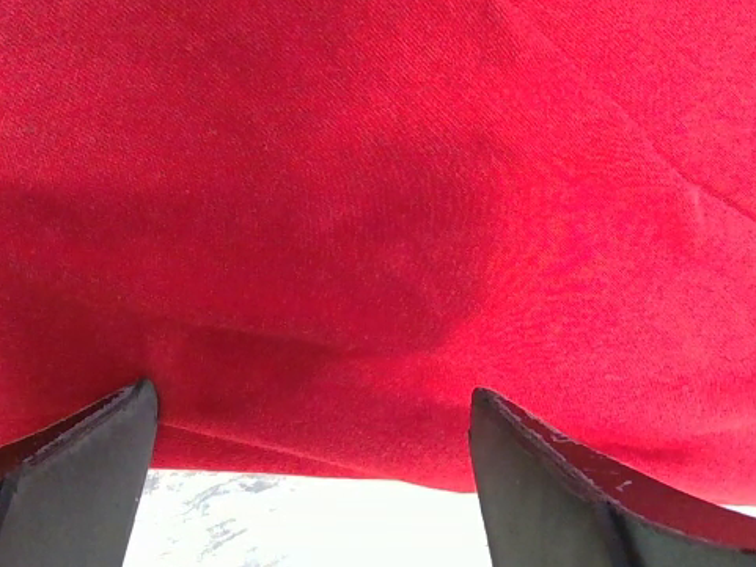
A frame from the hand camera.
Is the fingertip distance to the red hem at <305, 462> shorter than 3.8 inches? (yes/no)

yes

